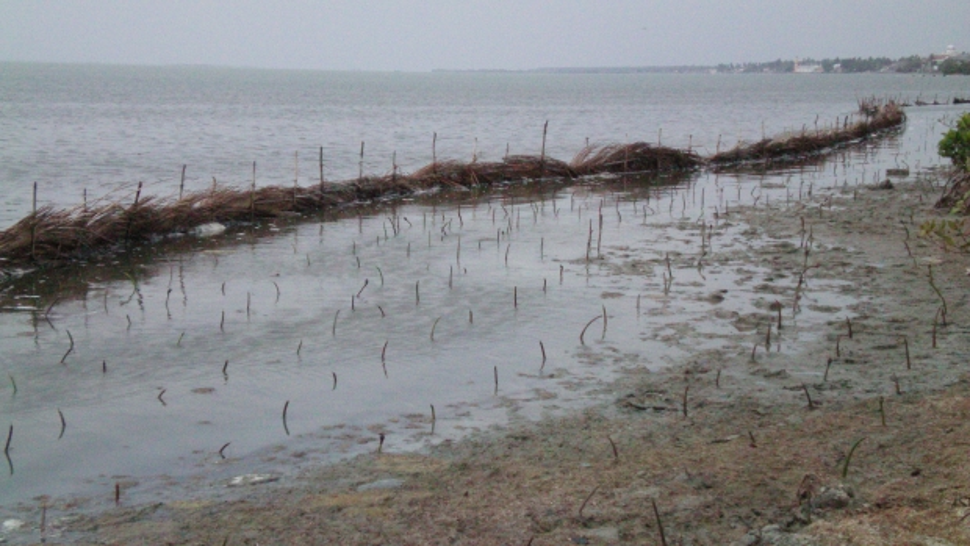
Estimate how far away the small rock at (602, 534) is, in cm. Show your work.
Edges: (584, 534), (619, 534)
Actual size ~ 15.7 cm
Apparent size = 619 - 584 = 35 px
Focal length ~ 890 px
Distance from the camera = focal length * actual size / apparent size = 890 * 15.7 / 35 = 399.2 cm
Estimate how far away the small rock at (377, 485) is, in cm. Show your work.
Edges: (357, 487), (403, 482)
Actual size ~ 24.7 cm
Apparent size = sqrt((403 - 357)**2 + (487 - 482)**2) = 46 px
Distance from the camera = focal length * actual size / apparent size = 890 * 24.7 / 46 = 477.9 cm
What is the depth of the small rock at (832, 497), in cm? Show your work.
Edges: (812, 497), (852, 496)
Actual size ~ 17.6 cm
Apparent size = sqrt((852 - 812)**2 + (497 - 496)**2) = 40 px
Distance from the camera = focal length * actual size / apparent size = 890 * 17.6 / 40 = 391.6 cm
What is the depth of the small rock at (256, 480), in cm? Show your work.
Edges: (228, 482), (279, 478)
Actual size ~ 28.4 cm
Apparent size = sqrt((279 - 228)**2 + (482 - 478)**2) = 51 px
Distance from the camera = focal length * actual size / apparent size = 890 * 28.4 / 51 = 495.6 cm
